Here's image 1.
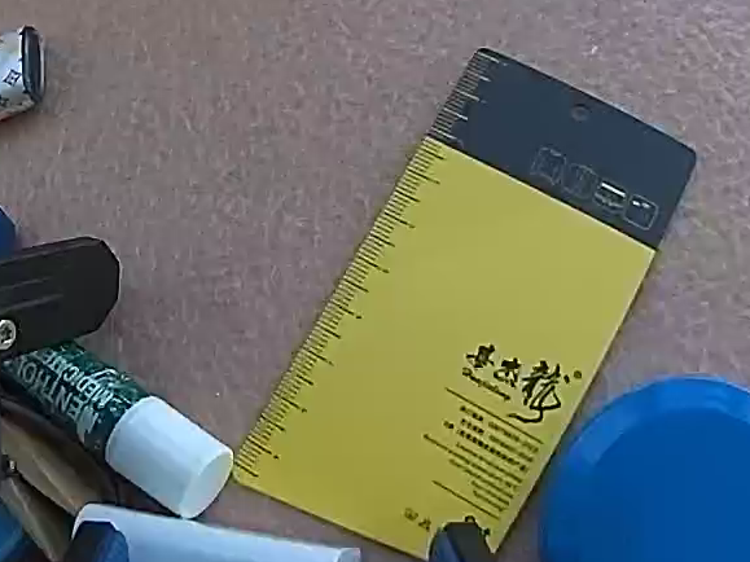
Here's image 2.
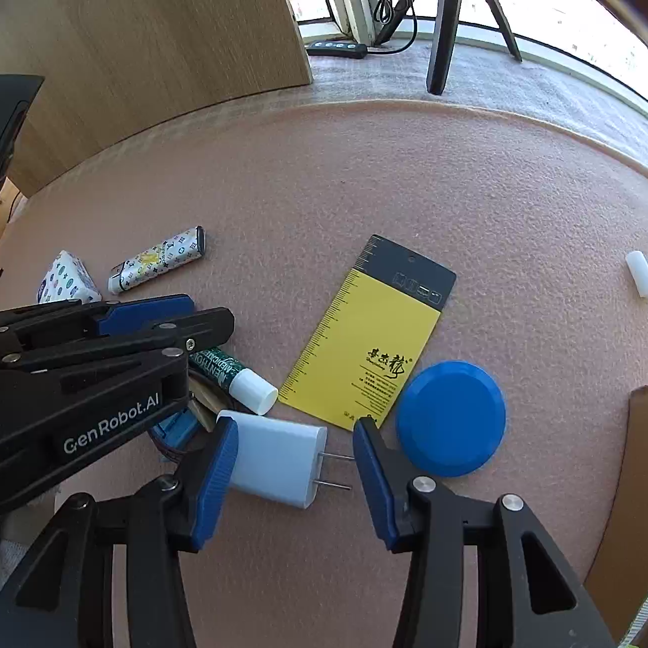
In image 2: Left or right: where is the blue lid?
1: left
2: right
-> 2
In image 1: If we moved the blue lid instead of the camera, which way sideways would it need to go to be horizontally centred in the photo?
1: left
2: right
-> 1
